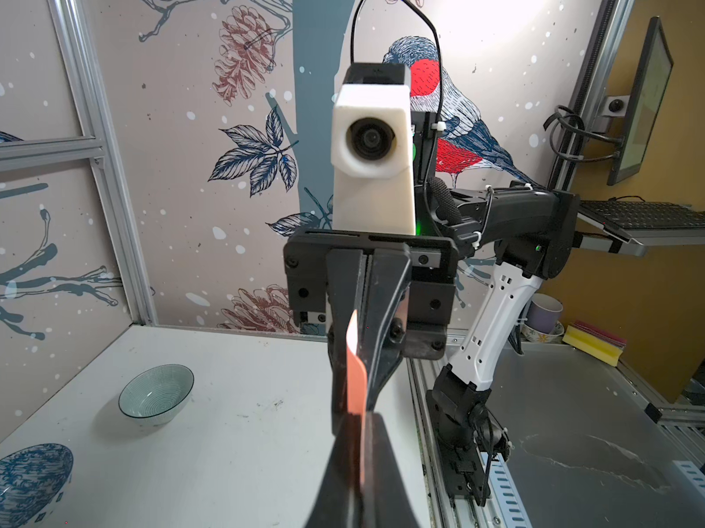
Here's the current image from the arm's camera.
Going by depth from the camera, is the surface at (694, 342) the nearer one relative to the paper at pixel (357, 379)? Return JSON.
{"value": false}
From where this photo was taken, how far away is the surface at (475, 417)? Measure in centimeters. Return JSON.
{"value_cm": 49.5}
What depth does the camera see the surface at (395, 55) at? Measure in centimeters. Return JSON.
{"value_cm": 58.6}
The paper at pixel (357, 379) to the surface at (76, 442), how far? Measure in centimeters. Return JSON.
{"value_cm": 68.0}
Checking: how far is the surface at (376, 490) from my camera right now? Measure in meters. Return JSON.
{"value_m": 0.065}
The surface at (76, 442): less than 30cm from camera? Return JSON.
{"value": false}
